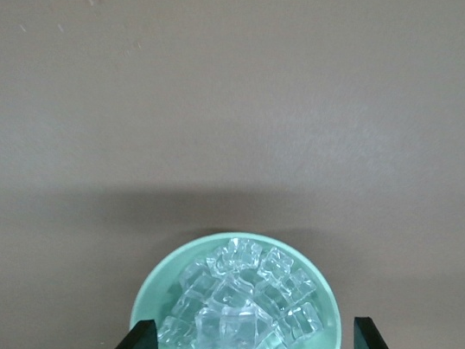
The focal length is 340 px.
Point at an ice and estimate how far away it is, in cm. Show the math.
Pixel: (274, 268)
Edges: (263, 258), (288, 275)
Apparent span = √((288 - 263)² + (275 - 258)²) = 30 px
True span ≈ 2.0 cm
Depth = focal length · true span / apparent span = 340 · 2.0 / 30 = 22.7 cm
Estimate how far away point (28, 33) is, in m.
0.243
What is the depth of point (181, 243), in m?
0.258
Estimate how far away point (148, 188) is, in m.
0.254
